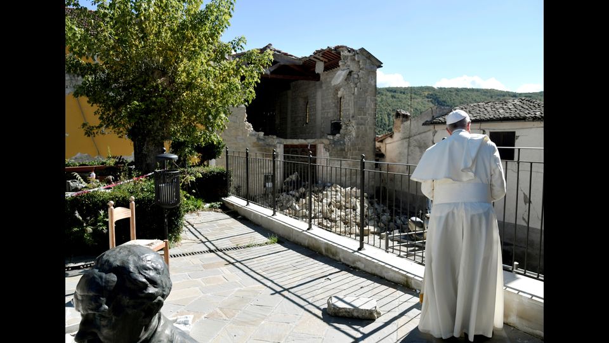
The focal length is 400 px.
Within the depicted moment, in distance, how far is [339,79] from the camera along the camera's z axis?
59.7ft

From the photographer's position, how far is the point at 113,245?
14.1 feet

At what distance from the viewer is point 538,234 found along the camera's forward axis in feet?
39.4

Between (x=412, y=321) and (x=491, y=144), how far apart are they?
178cm

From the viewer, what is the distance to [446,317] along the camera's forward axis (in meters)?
3.22

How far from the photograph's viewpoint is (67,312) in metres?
3.72

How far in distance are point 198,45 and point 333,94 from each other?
11.2 metres

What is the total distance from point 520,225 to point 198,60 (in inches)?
428

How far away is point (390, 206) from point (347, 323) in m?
14.4

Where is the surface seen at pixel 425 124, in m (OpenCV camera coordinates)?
(5.26, -2.05, 17.12)

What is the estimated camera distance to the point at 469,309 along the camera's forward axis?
3.22 m

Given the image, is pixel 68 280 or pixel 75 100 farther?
pixel 75 100

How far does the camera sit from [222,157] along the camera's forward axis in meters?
14.7

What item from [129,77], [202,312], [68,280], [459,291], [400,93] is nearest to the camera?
[459,291]

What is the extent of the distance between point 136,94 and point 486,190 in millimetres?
7775

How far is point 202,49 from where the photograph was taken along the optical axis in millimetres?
8836

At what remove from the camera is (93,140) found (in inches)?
563

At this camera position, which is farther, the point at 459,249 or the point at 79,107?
the point at 79,107

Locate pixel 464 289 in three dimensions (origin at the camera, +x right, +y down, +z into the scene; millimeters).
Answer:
(1282, 947, 3162)

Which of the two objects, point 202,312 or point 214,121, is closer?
point 202,312

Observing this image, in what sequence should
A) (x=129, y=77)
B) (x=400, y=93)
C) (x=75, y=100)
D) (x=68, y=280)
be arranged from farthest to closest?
1. (x=400, y=93)
2. (x=75, y=100)
3. (x=129, y=77)
4. (x=68, y=280)

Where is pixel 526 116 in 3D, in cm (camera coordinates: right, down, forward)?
(743, -184, 1325)

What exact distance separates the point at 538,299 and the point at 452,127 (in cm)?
160
